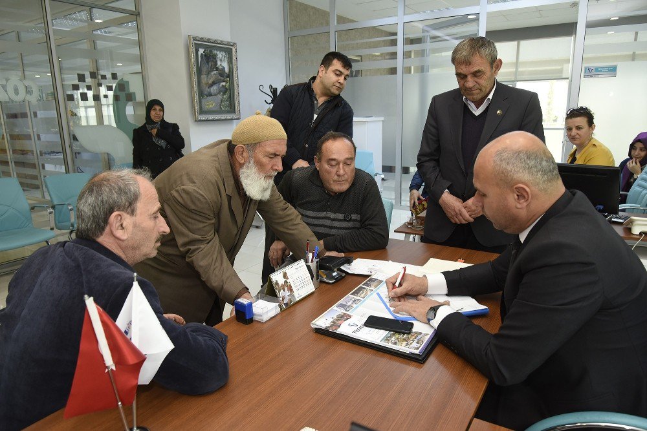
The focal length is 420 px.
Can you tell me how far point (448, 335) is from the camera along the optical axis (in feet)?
4.25

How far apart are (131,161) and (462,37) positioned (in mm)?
5059

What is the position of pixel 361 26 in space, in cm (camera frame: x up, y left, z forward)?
(301, -60, 662)

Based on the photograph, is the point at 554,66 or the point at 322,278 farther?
the point at 554,66

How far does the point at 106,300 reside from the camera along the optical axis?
102cm

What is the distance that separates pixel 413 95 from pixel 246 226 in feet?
16.9

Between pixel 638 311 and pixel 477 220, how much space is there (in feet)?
4.11

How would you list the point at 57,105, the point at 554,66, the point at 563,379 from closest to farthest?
the point at 563,379 → the point at 57,105 → the point at 554,66

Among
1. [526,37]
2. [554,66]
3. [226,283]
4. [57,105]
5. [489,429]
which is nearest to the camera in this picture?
[489,429]

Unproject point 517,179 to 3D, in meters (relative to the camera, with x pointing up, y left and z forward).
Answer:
(0.11, -0.57, 1.22)

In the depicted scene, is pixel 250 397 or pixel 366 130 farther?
pixel 366 130

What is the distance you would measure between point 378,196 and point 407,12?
16.7 feet

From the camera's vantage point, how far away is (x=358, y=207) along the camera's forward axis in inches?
96.9

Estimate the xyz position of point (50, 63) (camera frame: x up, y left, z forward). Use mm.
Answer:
(1782, 3197, 4887)

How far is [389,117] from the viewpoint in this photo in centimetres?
689

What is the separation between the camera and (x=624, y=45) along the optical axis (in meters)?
5.18

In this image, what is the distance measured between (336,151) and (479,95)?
2.82 feet

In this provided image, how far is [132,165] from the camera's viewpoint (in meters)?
5.68

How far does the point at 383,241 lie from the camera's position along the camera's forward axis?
2.38 meters

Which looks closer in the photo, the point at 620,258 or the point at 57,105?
the point at 620,258

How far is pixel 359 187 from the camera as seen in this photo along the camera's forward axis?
8.09 ft

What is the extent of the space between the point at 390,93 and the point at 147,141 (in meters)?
3.79

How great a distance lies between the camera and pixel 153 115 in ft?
17.2
